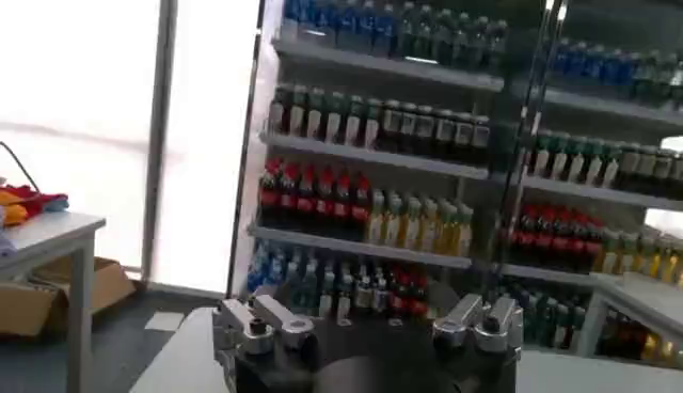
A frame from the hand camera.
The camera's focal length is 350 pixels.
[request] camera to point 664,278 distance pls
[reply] 1.44 metres
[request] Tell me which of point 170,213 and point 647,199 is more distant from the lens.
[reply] point 170,213
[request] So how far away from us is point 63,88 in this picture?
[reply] 1.86 metres
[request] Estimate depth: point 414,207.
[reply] 1.39 metres
